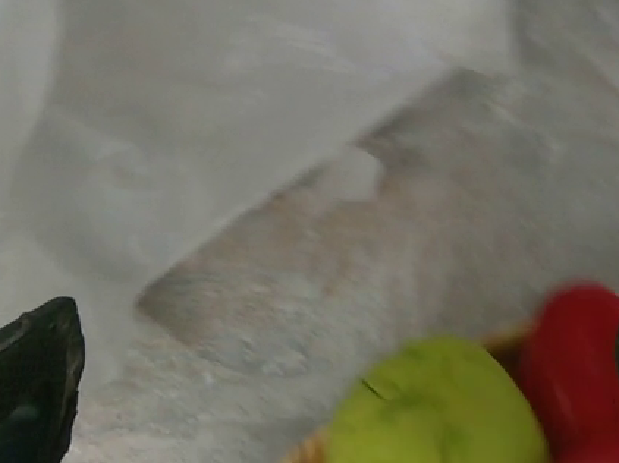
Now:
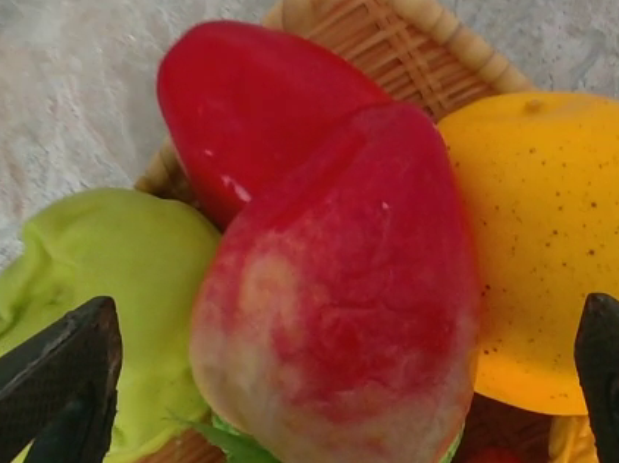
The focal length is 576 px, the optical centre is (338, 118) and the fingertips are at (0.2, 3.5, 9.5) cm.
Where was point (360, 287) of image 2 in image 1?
out of view
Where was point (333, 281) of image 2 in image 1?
out of view
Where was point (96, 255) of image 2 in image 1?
[476, 394]
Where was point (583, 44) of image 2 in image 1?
out of view
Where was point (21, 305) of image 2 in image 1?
[418, 392]
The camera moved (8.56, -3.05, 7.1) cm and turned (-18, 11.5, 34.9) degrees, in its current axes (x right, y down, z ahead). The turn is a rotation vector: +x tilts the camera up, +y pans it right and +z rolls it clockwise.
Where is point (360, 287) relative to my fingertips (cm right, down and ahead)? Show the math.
Match in image 1: out of view, so can't triangulate
Depth by eye: about 9.8 cm
Right of the camera = (x - centre x) * depth / focal length = (360 - 338) * 9.8 / 576 = 0.4 cm
Down from the camera = (y - centre y) * depth / focal length = (287 - 118) * 9.8 / 576 = 2.9 cm
Offset = (right, down, depth) - fingertips = (0.4, 2.9, 9.8) - (0.2, 3.5, 9.5) = (0.2, -0.6, 0.3) cm
Between the fingers? maybe
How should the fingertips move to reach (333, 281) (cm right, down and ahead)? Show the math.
Match in image 1: out of view, so can't triangulate
Depth by eye: about 9.8 cm
Right of the camera = (x - centre x) * depth / focal length = (333 - 338) * 9.8 / 576 = -0.1 cm
Down from the camera = (y - centre y) * depth / focal length = (281 - 118) * 9.8 / 576 = 2.8 cm
Offset = (right, down, depth) - fingertips = (-0.1, 2.8, 9.8) - (0.2, 3.5, 9.5) = (-0.3, -0.7, 0.3) cm
Between the fingers? maybe
